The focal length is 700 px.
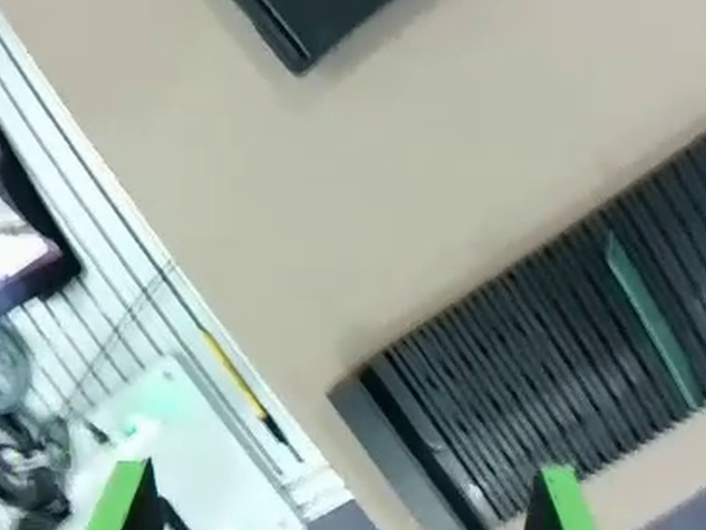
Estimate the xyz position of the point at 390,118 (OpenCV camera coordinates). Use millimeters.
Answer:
(29, -111, 513)

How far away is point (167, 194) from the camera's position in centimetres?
55.6

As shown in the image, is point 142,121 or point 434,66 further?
point 142,121

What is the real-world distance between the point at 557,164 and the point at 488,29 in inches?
4.44

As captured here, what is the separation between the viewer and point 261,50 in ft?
1.710

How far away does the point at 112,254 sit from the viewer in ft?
2.363

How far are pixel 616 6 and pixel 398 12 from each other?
6.56 inches

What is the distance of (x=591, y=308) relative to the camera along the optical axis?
488mm

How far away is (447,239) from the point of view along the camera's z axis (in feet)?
1.712

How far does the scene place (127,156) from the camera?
1.824ft

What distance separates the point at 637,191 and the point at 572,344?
12.4 centimetres

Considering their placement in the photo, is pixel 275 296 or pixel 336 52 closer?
pixel 336 52

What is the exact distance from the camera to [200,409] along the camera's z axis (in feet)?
2.378

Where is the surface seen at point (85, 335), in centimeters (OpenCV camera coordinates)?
(-30.7, 7.9, 74.5)

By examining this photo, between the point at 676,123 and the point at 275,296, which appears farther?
the point at 275,296

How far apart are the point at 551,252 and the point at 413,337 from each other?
0.121m

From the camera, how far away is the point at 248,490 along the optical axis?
734 mm

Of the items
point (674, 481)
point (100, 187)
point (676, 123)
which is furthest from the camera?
point (100, 187)

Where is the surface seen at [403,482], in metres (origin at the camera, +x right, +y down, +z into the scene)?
(0.040, 0.168, 0.514)

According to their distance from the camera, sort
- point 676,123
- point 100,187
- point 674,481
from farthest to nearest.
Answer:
point 100,187, point 674,481, point 676,123

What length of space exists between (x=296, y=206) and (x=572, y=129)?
221 mm

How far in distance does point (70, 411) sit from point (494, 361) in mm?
528

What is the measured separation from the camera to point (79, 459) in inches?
30.01
